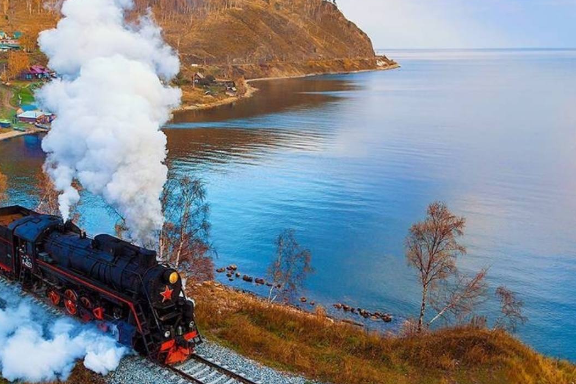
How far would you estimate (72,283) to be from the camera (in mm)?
21246

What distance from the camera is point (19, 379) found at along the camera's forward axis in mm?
17008

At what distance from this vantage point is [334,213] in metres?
59.0

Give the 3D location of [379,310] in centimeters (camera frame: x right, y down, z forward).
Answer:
(650, 852, 4011)

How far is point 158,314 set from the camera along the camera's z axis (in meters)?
18.8

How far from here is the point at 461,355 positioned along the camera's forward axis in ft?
73.6

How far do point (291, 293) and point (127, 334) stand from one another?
2362 cm

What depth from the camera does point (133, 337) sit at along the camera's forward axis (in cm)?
1902

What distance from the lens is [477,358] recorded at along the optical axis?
2222cm

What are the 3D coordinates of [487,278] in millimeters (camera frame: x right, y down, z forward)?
(15831, 6907, 45350)

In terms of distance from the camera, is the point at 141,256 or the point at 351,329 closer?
the point at 141,256

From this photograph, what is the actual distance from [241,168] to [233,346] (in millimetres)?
56562

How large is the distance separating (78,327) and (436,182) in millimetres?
57679

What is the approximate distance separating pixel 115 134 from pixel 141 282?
8.17 m

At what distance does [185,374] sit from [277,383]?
10.2ft

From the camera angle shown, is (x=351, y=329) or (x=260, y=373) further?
(x=351, y=329)

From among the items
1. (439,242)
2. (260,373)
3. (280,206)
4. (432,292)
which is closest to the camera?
(260,373)

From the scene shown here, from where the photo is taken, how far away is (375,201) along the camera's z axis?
63.0m

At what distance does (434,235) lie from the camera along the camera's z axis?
33.1m

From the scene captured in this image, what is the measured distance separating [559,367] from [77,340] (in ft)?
65.8

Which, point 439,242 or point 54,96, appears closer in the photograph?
point 54,96

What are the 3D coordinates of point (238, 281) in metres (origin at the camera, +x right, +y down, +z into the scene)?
(-4.07, 7.14, 43.39)

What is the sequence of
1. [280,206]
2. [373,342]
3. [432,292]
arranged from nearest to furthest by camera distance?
1. [373,342]
2. [432,292]
3. [280,206]
